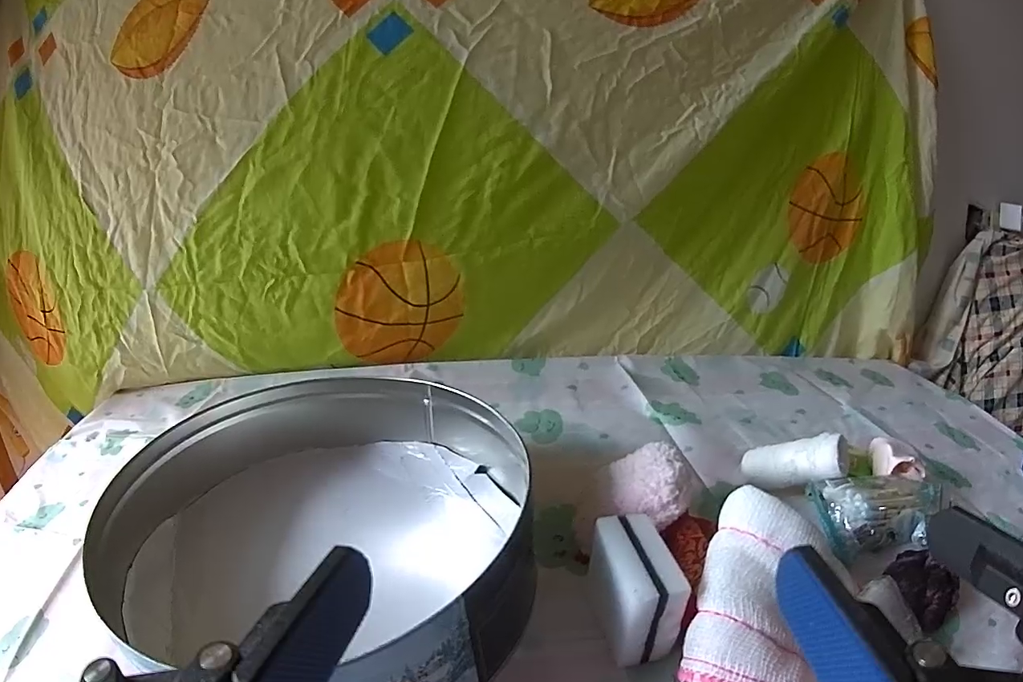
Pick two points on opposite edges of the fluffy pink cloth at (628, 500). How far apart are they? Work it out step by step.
Physical span: about 7.1 cm
Edges: (576, 527), (690, 468)
Span in pixels = sqrt((690 - 576)^2 + (527 - 468)^2) = 128 px
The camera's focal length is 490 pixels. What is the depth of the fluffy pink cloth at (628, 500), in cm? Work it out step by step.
Depth = focal length * physical span / span in pixels = 490 * 7.1 / 128 = 27.2 cm
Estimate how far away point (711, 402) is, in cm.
49.4
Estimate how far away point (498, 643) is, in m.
0.198
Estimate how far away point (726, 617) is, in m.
0.186
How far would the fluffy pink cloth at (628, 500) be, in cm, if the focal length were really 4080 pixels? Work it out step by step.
Depth = focal length * physical span / span in pixels = 4080 * 7.1 / 128 = 226.3 cm
